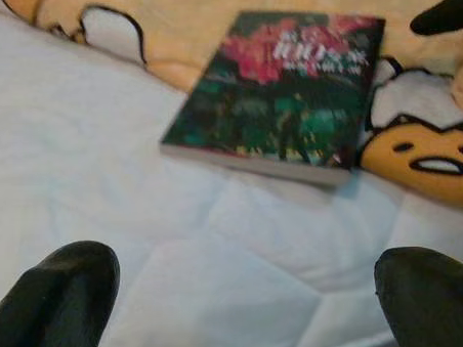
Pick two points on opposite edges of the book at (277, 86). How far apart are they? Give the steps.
Physical span ≈ 13.3 cm
Endpoints: (204, 72), (367, 105)
Apparent span = sqrt((367 - 204)^2 + (105 - 72)^2) = 166 px
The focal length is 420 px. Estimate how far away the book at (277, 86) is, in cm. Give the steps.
Distance = focal length * physical span / apparent span = 420 * 13.3 / 166 = 33.7 cm
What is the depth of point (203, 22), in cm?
39.7
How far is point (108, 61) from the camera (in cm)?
41.1
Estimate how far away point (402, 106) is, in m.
0.291
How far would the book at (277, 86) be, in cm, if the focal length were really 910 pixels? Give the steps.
Distance = focal length * physical span / apparent span = 910 * 13.3 / 166 = 72.9 cm
